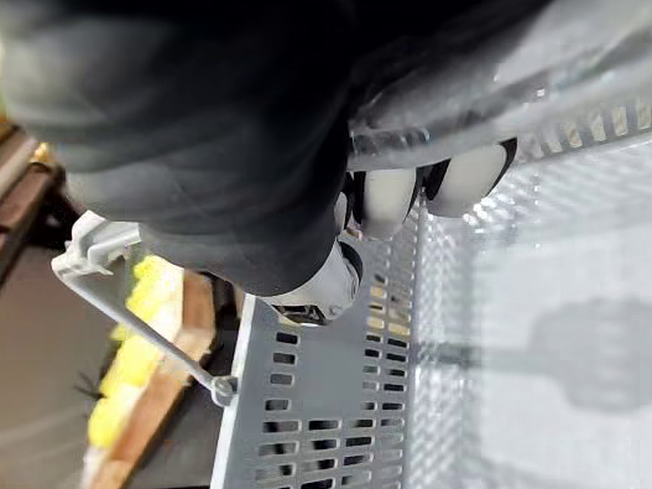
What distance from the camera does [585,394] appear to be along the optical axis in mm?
260

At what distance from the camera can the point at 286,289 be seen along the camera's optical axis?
88 mm

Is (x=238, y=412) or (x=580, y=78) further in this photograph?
(x=238, y=412)

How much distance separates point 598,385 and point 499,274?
0.102 metres

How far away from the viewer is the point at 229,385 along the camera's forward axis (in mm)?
201

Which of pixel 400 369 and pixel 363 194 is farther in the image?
pixel 400 369

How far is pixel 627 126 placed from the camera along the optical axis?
294 mm

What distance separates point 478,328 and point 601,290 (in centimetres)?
8.8

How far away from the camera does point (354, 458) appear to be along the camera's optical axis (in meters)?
0.283

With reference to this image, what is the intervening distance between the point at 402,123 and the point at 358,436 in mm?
258

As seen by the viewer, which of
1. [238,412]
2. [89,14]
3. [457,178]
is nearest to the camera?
[89,14]

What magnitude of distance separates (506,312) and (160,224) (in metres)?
0.301

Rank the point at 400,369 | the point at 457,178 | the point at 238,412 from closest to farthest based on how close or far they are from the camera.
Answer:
the point at 457,178, the point at 238,412, the point at 400,369

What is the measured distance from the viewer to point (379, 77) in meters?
0.070

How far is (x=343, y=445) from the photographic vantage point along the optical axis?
10.03 inches

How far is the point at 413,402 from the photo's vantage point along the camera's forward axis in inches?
12.67

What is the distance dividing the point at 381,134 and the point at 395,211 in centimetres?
3.0

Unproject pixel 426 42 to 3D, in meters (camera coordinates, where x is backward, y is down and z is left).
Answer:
(-0.065, -0.033, -0.016)

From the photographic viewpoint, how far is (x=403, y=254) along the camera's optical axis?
0.351 metres

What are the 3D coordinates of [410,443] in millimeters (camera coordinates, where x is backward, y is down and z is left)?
(-311, 172, -72)

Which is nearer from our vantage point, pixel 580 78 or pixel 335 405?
pixel 580 78

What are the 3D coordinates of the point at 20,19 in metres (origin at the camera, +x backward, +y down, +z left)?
(-0.043, -0.025, 0.035)

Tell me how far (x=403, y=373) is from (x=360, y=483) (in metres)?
0.104
